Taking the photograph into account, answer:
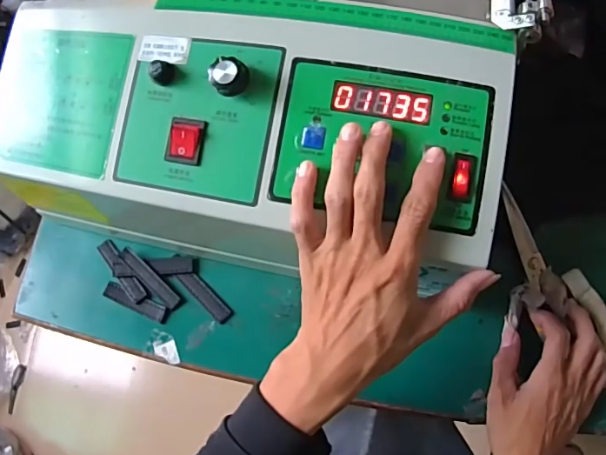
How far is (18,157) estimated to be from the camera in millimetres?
383

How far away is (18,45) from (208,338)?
0.995 feet

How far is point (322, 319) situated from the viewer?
331mm

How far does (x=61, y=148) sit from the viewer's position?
0.38 metres

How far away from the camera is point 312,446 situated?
1.074ft

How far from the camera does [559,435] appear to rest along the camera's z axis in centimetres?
37.2

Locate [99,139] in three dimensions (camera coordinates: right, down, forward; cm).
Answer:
(-15.0, -6.5, 37.3)

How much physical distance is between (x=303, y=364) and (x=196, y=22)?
0.25 m

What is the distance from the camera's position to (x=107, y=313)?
18.49 inches

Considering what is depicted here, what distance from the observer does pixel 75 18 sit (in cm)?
37.5

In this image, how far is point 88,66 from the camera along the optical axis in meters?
0.37

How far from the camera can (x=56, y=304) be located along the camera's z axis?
47.6 cm

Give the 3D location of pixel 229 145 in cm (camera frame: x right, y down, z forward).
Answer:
(-4.9, -5.5, 35.5)

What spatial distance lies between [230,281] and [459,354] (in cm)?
21.0

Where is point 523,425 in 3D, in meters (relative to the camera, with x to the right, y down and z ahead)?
(0.172, 0.155, 0.371)

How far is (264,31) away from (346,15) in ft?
0.19
